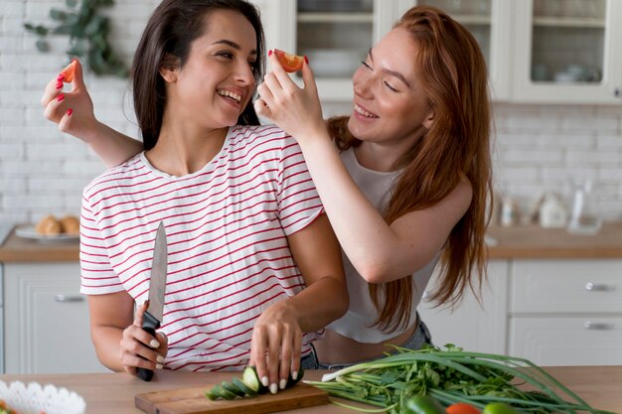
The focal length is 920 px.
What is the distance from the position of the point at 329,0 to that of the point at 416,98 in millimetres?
1800

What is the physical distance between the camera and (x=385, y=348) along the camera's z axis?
220cm

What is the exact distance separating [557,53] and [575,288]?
1.02 m

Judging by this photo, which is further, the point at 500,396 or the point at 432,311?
the point at 432,311

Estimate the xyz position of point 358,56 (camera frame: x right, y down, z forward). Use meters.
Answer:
(0.19, -0.62, 3.80)

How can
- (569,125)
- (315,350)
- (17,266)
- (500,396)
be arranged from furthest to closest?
(569,125) → (17,266) → (315,350) → (500,396)

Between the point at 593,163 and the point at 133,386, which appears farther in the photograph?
the point at 593,163

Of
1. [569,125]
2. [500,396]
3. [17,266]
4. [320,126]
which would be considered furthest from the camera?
[569,125]

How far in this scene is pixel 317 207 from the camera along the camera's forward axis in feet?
6.46

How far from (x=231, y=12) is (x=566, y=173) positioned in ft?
8.43

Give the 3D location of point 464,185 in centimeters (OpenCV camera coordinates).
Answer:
(34, -5, 206)

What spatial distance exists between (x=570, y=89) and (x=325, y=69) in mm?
1035

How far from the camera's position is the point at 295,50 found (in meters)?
3.72

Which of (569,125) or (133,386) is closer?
(133,386)

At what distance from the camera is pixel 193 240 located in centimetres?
195

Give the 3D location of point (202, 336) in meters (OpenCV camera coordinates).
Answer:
(-0.22, 0.27, 1.91)

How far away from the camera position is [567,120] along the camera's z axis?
13.7 ft

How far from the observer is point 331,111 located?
4.07 m

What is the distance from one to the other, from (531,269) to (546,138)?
2.86ft

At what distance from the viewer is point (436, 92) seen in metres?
2.04

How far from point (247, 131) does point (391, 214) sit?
0.38 m

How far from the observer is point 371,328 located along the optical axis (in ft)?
7.09

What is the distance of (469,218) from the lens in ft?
6.93
